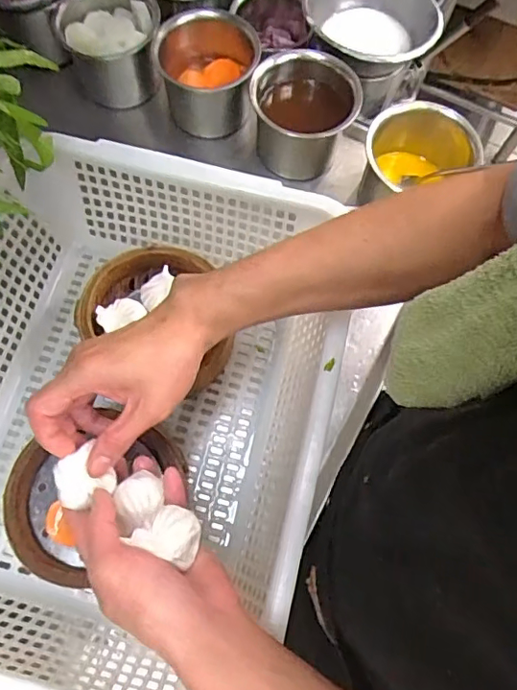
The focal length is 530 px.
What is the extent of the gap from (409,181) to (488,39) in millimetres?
848

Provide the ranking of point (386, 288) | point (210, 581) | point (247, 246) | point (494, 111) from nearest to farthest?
point (210, 581) → point (386, 288) → point (247, 246) → point (494, 111)

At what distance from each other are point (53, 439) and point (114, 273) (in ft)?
0.62

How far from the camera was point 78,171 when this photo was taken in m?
0.49

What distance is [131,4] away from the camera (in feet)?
1.88

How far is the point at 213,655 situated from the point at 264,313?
0.21 m

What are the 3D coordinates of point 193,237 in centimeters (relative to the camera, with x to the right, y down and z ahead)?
(-6.6, -10.8, 53.6)

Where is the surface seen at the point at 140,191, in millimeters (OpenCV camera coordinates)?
(-111, -144, 500)

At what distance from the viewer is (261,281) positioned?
0.37 meters

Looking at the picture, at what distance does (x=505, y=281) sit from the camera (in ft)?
0.79

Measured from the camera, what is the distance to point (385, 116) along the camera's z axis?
0.53 metres

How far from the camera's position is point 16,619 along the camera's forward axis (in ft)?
1.40

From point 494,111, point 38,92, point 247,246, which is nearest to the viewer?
point 247,246

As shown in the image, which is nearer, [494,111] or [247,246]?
[247,246]

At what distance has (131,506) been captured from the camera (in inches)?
14.50

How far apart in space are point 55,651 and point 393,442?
29.3cm

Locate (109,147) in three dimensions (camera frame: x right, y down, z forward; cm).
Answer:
(-13.3, -17.6, 47.4)

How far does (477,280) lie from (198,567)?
24.0cm

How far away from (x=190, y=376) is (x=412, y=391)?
0.516 feet

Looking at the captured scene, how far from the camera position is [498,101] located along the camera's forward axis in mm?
1373

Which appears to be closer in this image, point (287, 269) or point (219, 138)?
point (287, 269)

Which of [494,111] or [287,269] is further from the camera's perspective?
[494,111]

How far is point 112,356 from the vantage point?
0.35 meters
